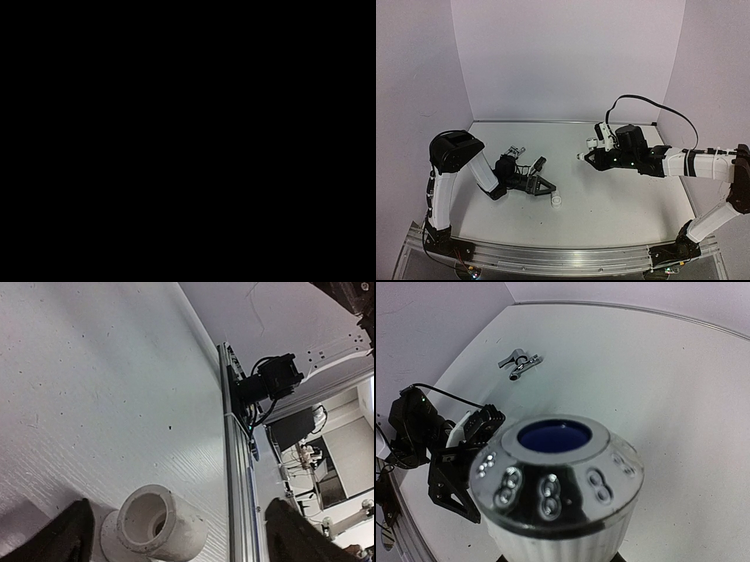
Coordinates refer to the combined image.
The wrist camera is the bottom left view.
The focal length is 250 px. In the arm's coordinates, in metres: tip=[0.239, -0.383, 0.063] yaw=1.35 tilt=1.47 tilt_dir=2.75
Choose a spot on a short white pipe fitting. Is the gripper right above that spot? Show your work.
Short white pipe fitting: pixel (151, 527)
Going straight down, the gripper lands at: (170, 517)
Error right in the image ≈ 0.014 m (as if seen from straight overhead; perspective puts the point's pixel left of the landing spot)
Error up in the image ≈ 0.003 m
Image right, in the arm's axes = (cos(yaw), sin(yaw)) = (cos(1.35), sin(1.35)) = (0.219, 0.976)
Image up, in the arm's axes = (-sin(yaw), cos(yaw)) = (-0.976, 0.219)
Move = error right × image right + error up × image up = 0.014 × (0.219, 0.976) + 0.003 × (-0.976, 0.219) = (0.000, 0.014) m
Target = tip + move = (0.239, -0.383) + (0.000, 0.014) = (0.239, -0.369) m
Length of the move = √(0.000² + 0.014²) = 0.014 m
Lined up (within 0.02 m)? 0.014 < 0.02, so yes
